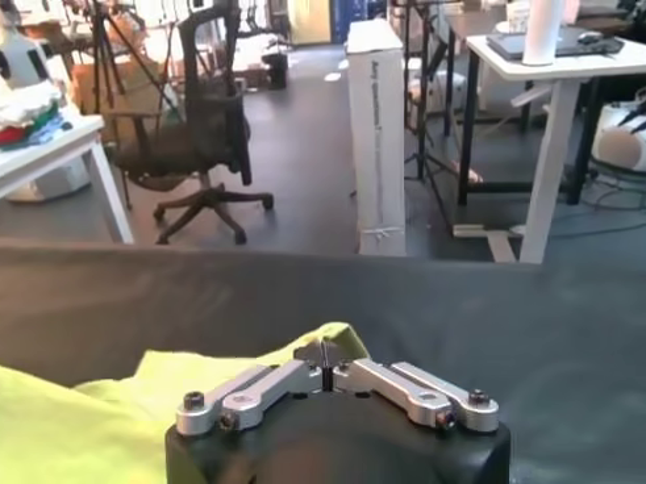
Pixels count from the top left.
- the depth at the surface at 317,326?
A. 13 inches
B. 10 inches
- A
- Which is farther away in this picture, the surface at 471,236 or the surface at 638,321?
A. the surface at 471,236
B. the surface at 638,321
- A
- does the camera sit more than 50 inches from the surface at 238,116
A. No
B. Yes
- B
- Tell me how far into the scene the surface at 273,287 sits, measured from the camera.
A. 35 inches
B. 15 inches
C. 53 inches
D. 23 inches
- B
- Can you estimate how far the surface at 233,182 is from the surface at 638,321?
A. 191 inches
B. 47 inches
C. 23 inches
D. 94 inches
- D
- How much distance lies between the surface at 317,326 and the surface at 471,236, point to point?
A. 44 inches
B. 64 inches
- B
